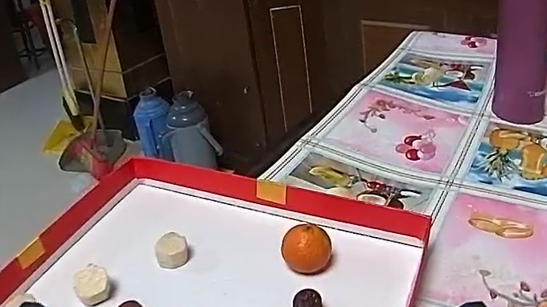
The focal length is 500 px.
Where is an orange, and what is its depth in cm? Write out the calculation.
Position in the image: (306, 246)
Opposite edges: (281, 248), (331, 248)
Apparent size = 331 − 281 = 50 px
Physical size ≈ 3.3 cm
Depth = focal length × physical size ÷ apparent size = 500 × 3.3 ÷ 50 = 33.0 cm
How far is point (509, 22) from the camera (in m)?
0.439
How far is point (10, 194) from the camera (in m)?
2.066
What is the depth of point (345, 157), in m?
0.459
